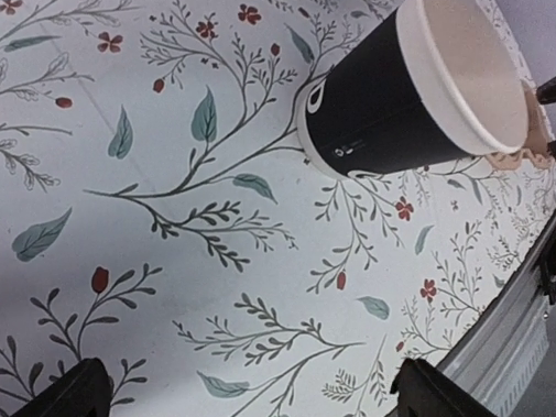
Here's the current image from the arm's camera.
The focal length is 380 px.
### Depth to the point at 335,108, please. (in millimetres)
181 millimetres

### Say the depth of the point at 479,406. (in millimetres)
68 millimetres

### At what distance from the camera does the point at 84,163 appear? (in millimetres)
153 millimetres

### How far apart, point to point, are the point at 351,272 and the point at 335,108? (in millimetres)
98 millimetres

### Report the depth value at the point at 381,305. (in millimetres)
229 millimetres

